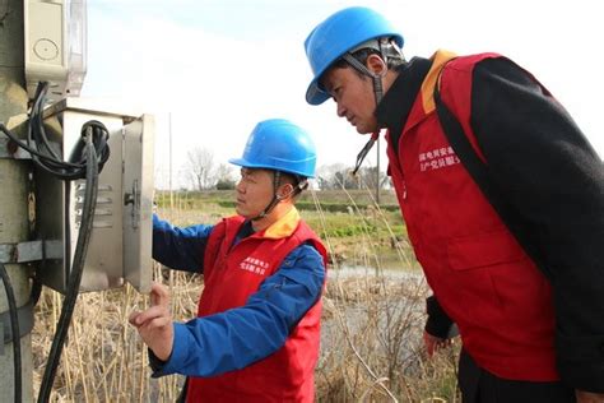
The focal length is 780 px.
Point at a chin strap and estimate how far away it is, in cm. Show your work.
Position in the image: (376, 97)
Opposite edges: (356, 174), (377, 41)
Size in pixels = sqrt((377 - 356)^2 + (174 - 41)^2) = 135 px
True size: about 34.0 cm
Distance from the camera = focal length * true size / size in pixels = 780 * 34.0 / 135 = 196.4 cm
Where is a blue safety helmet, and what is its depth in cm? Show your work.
Position in the image: (342, 42)
Opposite edges: (306, 91), (377, 13)
Size in pixels = sqrt((377 - 306)^2 + (91 - 13)^2) = 105 px
True size: about 27.7 cm
Distance from the camera = focal length * true size / size in pixels = 780 * 27.7 / 105 = 205.8 cm
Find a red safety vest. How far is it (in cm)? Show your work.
Position in the image: (470, 239)
Opposite edges: (435, 55), (521, 379)
Size in pixels = sqrt((521 - 435)^2 + (379 - 55)^2) = 335 px
True size: about 75.6 cm
Distance from the camera = focal length * true size / size in pixels = 780 * 75.6 / 335 = 176.0 cm
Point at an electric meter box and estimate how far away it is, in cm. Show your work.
Position in the image: (112, 203)
Opposite edges: (97, 103), (97, 290)
Size in pixels = 290 - 103 = 187 px
True size: about 39.8 cm
Distance from the camera = focal length * true size / size in pixels = 780 * 39.8 / 187 = 166.0 cm
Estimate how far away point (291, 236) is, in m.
2.288
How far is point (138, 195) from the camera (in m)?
1.616
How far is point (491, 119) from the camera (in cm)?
164.9
